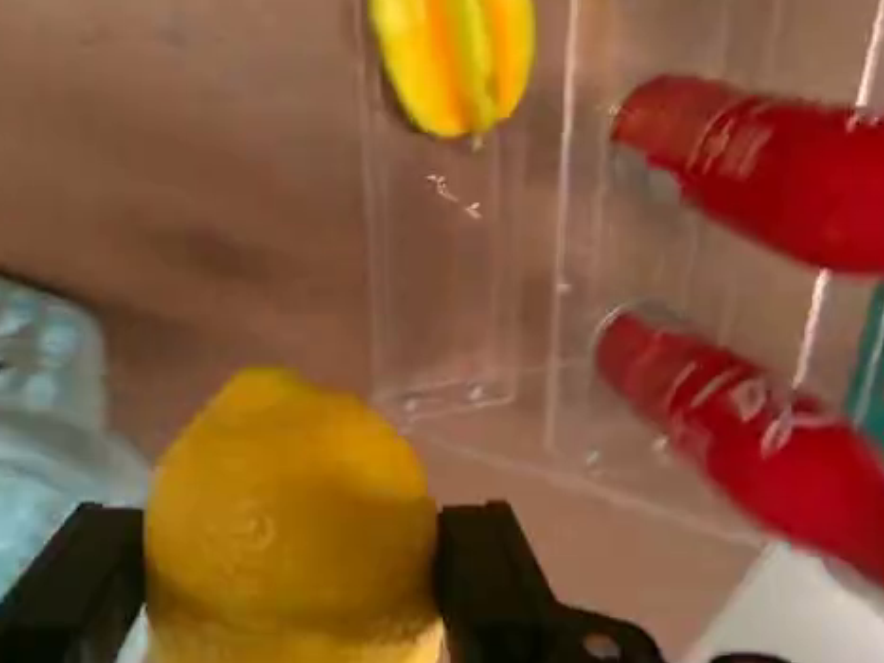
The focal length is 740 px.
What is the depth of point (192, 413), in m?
0.41
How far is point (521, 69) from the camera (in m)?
0.33
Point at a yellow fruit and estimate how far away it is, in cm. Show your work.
Position in the image: (292, 521)
Edges: (146, 554), (432, 554)
Apparent size = 432 − 146 = 286 px
Physical size ≈ 4.8 cm
Distance from the camera = focal length × physical size / apparent size = 740 × 4.8 / 286 = 12.4 cm
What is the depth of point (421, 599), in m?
0.12
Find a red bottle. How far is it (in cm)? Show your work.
Position in the image: (767, 444)
Edges: (747, 511), (822, 406)
Apparent size = √((822 − 747)² + (511 − 406)²) = 129 px
Physical size ≈ 4.7 cm
Distance from the camera = focal length × physical size / apparent size = 740 × 4.7 / 129 = 27.0 cm
